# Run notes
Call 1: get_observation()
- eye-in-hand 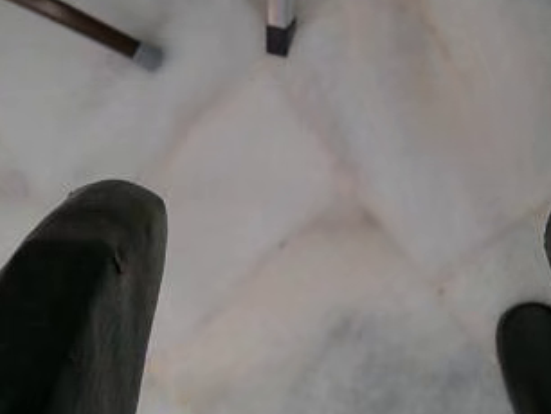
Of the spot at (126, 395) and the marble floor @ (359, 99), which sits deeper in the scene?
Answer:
The marble floor @ (359, 99).
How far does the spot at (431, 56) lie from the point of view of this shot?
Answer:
About 676 mm.
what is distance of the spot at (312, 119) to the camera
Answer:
About 690 mm.
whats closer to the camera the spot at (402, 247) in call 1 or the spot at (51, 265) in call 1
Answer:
The spot at (51, 265) in call 1.
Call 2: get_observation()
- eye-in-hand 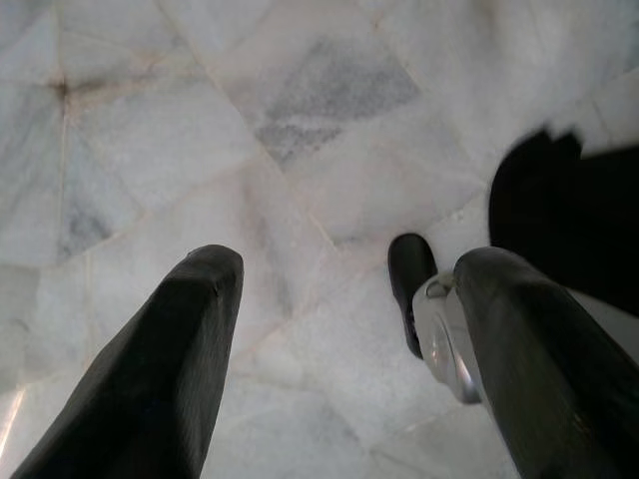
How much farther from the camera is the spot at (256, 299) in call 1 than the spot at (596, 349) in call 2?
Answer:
623 mm.
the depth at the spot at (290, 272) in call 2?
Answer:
About 650 mm.
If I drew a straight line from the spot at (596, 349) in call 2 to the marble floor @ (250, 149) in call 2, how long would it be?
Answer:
About 628 mm.
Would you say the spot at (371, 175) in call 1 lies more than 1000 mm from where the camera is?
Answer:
No.
